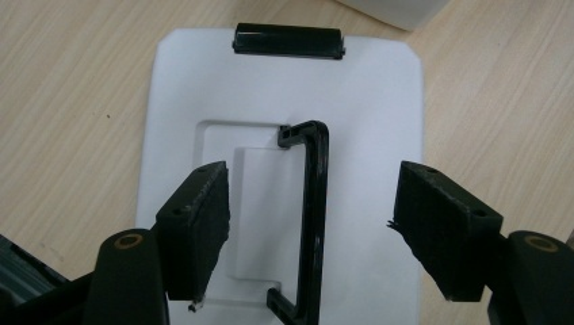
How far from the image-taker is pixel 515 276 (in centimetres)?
5.7

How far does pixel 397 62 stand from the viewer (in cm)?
18.8

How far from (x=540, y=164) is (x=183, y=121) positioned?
0.248 metres

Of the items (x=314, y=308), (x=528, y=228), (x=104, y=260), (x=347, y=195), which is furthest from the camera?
(x=528, y=228)

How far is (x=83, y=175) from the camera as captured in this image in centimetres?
21.0

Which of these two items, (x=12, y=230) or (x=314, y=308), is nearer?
(x=314, y=308)

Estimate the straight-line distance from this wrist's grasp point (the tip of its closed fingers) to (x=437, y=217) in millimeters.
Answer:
47

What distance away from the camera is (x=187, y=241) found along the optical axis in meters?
0.071

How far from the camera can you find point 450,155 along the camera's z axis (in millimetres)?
208

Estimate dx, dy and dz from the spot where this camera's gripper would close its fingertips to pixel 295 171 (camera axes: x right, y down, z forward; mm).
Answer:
(-4, -2, 69)

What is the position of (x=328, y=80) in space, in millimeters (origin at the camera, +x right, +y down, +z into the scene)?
(26, -52, 186)

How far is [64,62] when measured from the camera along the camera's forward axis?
21.5 cm

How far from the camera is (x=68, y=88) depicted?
0.702 feet

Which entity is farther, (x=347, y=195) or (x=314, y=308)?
(x=347, y=195)

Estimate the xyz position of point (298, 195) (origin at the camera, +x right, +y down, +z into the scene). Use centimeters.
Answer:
(0.7, 2.0, 18.1)

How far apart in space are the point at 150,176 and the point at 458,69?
8.86 inches

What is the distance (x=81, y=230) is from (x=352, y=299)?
0.191 metres

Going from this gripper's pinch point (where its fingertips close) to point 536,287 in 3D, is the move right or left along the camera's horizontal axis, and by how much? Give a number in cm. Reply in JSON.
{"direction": "right", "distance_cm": 3.4}

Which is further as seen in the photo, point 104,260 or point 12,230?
point 12,230

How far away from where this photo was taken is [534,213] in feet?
0.673

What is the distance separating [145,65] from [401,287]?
0.230 metres

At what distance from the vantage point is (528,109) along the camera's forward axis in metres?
0.210

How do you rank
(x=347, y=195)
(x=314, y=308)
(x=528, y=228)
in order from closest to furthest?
(x=314, y=308), (x=347, y=195), (x=528, y=228)

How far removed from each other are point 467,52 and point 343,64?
0.102 m

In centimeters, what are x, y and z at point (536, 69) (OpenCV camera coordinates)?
(18.2, -6.8, 21.2)

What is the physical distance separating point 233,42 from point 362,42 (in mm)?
83

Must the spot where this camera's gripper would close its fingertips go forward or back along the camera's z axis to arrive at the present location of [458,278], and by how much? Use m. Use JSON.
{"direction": "back", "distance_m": 0.042}
